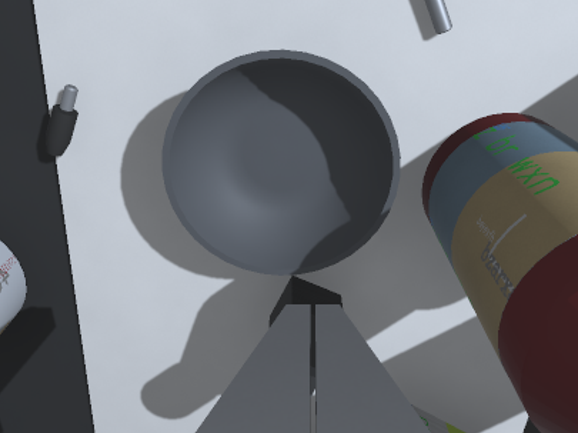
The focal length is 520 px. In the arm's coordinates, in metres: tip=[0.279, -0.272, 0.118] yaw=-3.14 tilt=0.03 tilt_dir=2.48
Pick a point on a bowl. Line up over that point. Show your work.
Bowl: at (281, 162)
Where the gripper would land: (305, 137)
Offset right in the image ≈ -0.011 m
Offset up in the image ≈ -0.011 m
Image right, in the arm's axes = (cos(yaw), sin(yaw)) = (cos(-3.14), sin(-3.14)) = (-1.000, -0.002)
Image up, in the arm's axes = (-sin(yaw), cos(yaw)) = (0.002, -1.000)
Move = offset right × image right + offset up × image up = -0.011 × (-1.000, -0.002) + (-0.011) × (0.002, -1.000) = (0.011, 0.011) m
Goal = tip + move = (0.279, -0.272) + (0.011, 0.011) = (0.290, -0.261) m
Length of the move = √(0.011² + 0.011²) = 0.016 m
Already lined up (within 0.02 m)? 0.016 < 0.02, so yes
